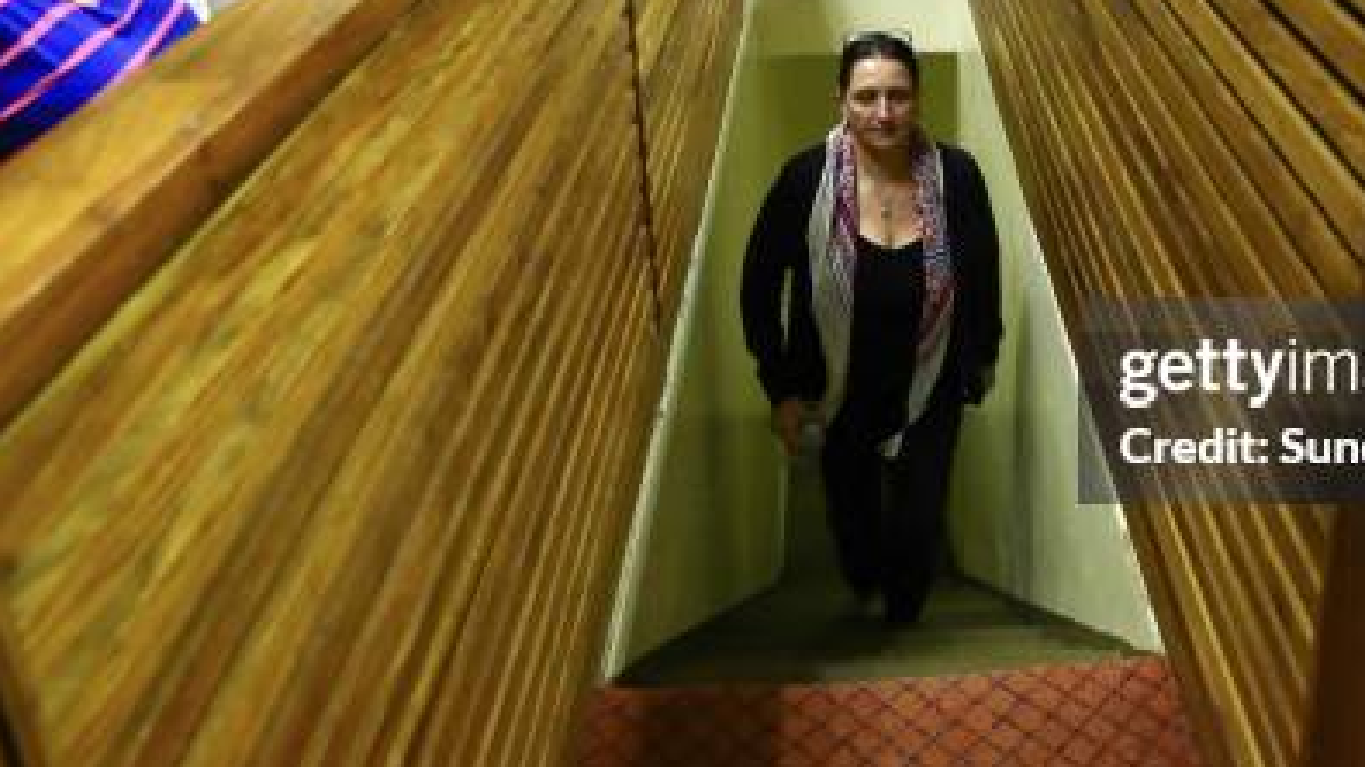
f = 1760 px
straight-line distance the patterned scarf near <844, 271> to the black trousers near <889, 509> ... 2.3 feet
